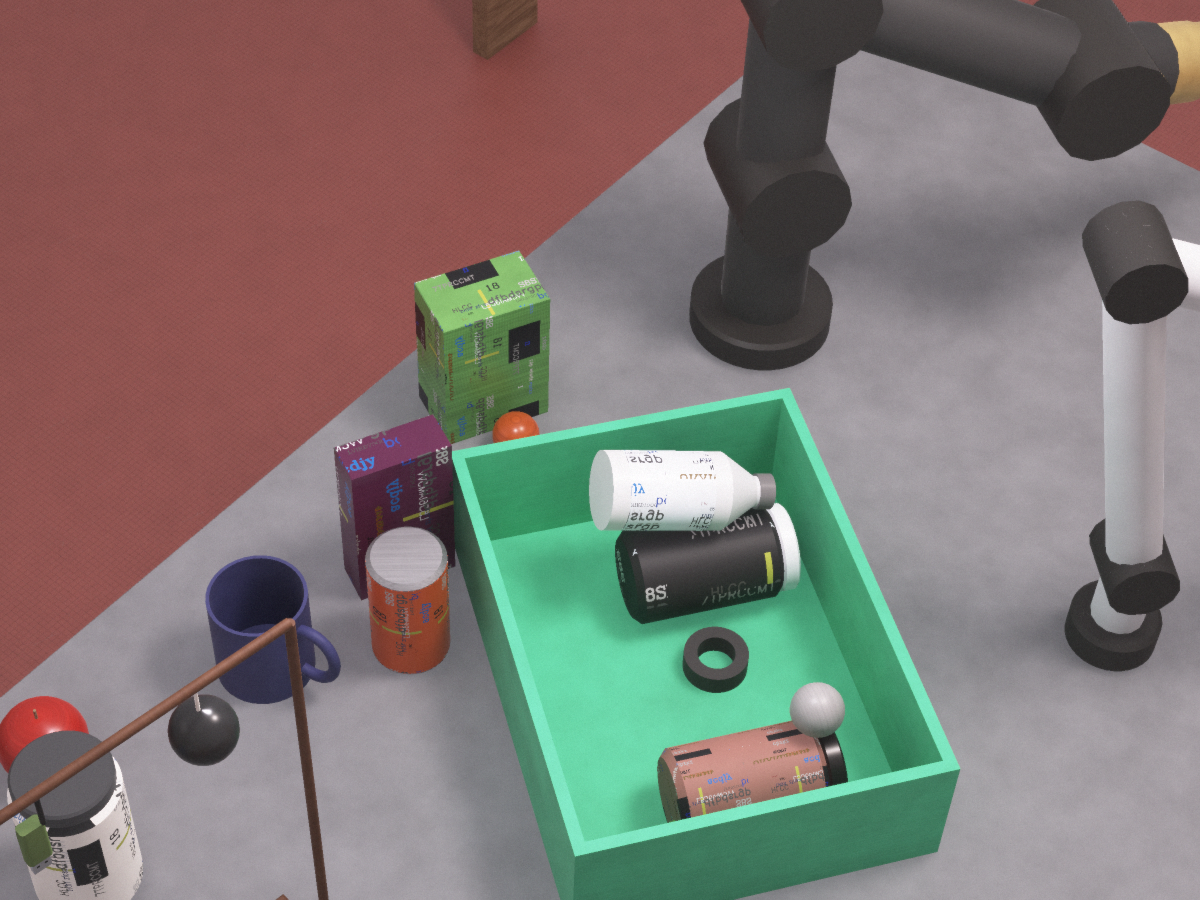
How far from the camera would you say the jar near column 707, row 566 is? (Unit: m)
About 1.87 metres from the camera.
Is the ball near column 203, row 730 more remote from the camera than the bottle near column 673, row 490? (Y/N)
N
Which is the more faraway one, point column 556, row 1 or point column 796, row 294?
I think point column 556, row 1.
